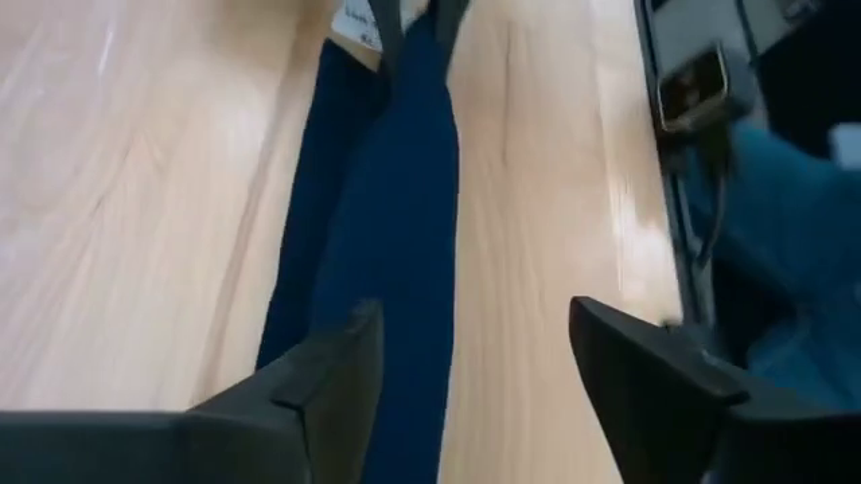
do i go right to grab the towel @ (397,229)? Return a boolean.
False
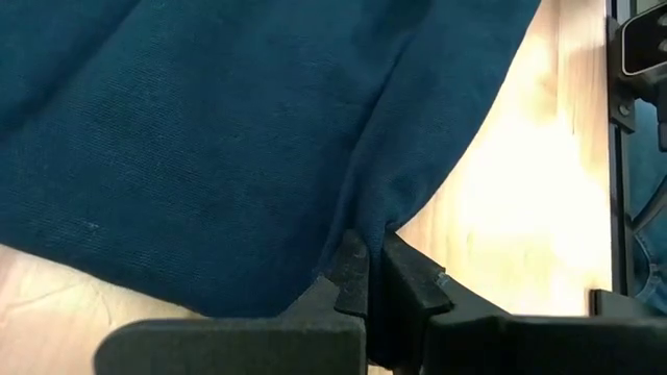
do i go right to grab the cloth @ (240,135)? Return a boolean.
False
